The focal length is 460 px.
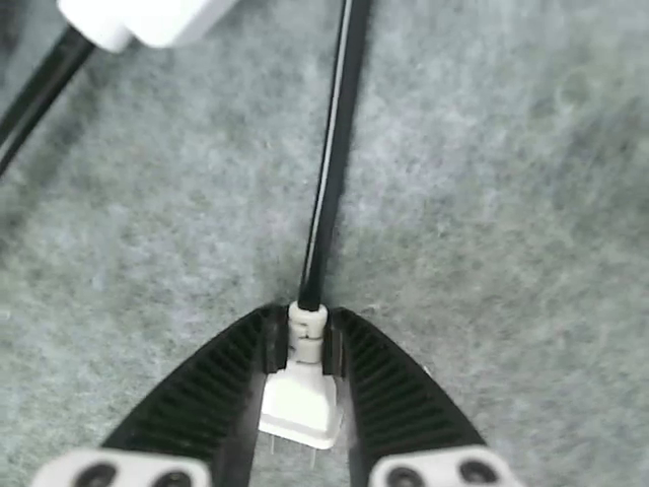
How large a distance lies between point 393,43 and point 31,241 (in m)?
0.104

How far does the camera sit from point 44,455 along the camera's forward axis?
153mm

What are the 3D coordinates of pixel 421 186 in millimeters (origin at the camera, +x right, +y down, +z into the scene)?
(25, -13, 114)

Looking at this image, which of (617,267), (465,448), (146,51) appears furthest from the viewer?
(617,267)

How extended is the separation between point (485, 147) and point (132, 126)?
84mm

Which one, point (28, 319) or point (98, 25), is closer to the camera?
point (98, 25)

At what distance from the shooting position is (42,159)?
11.3 cm

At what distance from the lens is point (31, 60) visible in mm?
103

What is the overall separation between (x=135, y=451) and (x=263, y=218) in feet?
0.201

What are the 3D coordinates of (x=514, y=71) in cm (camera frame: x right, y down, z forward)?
(4.3, -3.7, 10.3)

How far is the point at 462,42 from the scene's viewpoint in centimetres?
10.1

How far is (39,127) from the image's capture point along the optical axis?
0.360 ft

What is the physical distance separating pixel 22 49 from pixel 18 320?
7.4 cm

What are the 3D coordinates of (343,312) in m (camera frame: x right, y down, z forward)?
(0.006, 0.020, 0.124)

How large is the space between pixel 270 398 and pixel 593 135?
108 mm

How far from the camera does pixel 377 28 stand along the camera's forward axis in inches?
3.93

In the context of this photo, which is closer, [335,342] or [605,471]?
[335,342]

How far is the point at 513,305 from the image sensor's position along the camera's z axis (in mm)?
129

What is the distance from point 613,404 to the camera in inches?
5.67

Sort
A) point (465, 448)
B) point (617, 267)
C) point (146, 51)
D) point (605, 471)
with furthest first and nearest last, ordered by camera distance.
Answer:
point (605, 471) > point (617, 267) > point (146, 51) > point (465, 448)

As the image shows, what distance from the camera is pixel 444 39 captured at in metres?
0.100

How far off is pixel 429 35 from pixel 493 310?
7.5cm

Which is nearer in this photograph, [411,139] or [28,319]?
[411,139]
